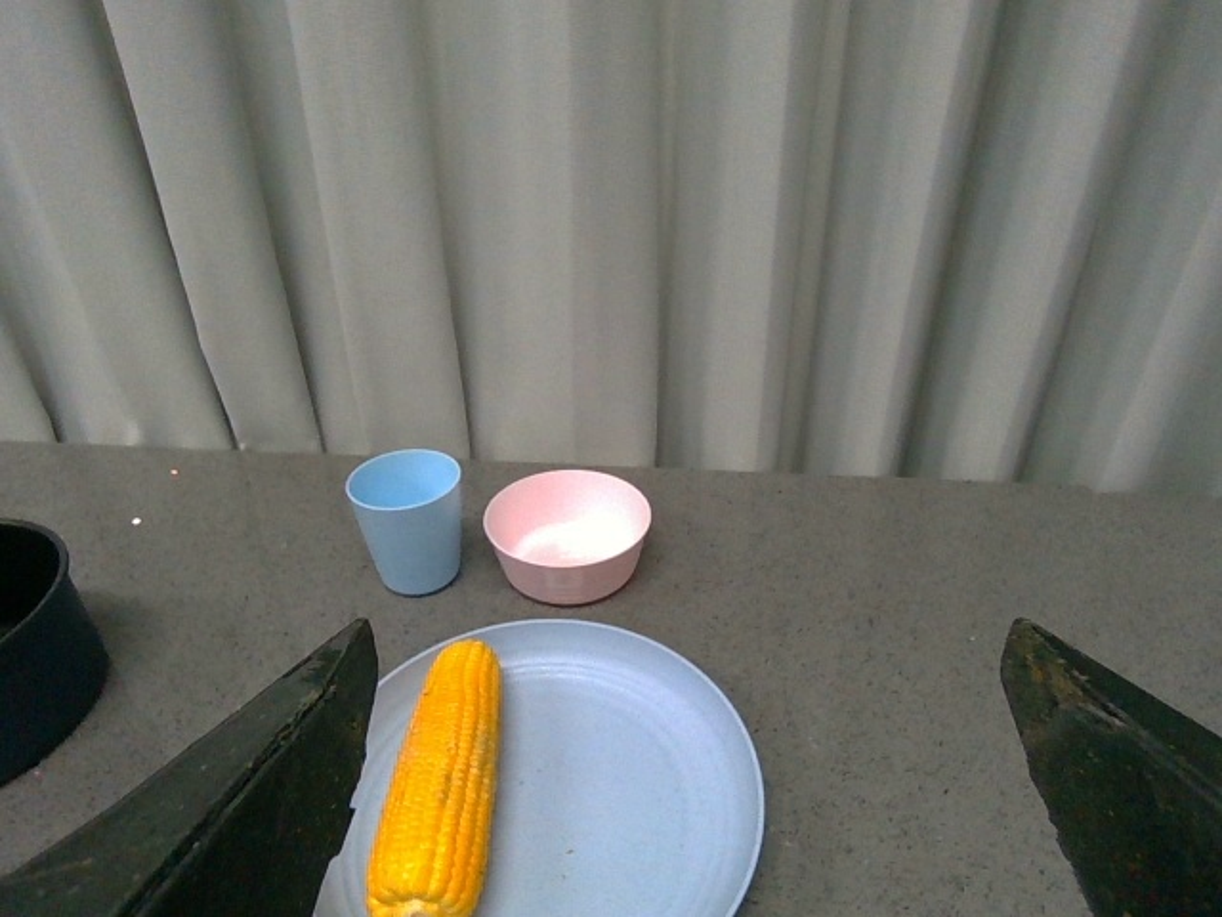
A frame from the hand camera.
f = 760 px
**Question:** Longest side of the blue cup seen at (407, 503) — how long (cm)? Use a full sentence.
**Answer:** A ruler laid along the blue cup seen at (407, 503) would read about 10.1 cm.

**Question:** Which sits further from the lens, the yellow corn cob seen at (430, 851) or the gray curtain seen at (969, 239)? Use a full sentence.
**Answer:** Of the gray curtain seen at (969, 239) and the yellow corn cob seen at (430, 851), the one with the larger depth is the gray curtain.

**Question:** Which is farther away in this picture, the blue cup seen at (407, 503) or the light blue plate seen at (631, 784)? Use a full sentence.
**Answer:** Of the blue cup seen at (407, 503) and the light blue plate seen at (631, 784), the camera is farther from the blue cup.

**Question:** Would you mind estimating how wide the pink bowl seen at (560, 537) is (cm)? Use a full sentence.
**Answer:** The span of the pink bowl seen at (560, 537) from edge to edge is 11.0 cm.

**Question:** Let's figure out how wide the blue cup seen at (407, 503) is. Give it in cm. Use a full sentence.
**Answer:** To fit around the blue cup seen at (407, 503), the fingers should spread 6.6 cm.

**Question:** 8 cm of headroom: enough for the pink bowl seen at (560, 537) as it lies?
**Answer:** yep

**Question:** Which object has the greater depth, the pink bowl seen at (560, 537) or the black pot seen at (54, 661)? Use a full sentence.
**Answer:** Of the pair the pink bowl seen at (560, 537) and the black pot seen at (54, 661), the one farther out is the pink bowl.

